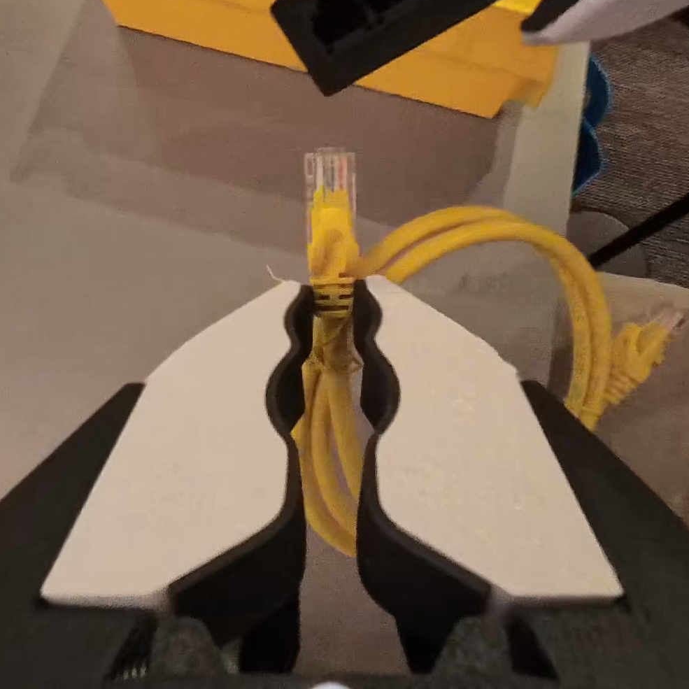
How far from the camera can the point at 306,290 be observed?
0.391 ft

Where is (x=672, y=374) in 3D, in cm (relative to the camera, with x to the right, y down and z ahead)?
(21.3, 1.9, 37.3)

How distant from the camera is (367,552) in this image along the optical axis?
7.5 centimetres

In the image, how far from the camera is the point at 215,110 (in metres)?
0.367

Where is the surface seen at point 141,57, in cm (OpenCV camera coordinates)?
(-13.7, -19.4, 37.1)

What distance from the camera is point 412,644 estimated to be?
0.298 metres

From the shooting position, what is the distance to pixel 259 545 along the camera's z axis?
0.068 meters

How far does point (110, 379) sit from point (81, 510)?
0.270 meters

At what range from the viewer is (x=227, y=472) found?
7.8 cm

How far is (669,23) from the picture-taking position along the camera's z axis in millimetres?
1287

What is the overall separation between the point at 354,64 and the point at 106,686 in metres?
0.127

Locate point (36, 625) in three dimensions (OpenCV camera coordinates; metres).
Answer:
(-0.033, 0.030, 0.060)

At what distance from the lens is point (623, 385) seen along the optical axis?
0.201 m

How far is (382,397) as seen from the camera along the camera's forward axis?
9.8cm
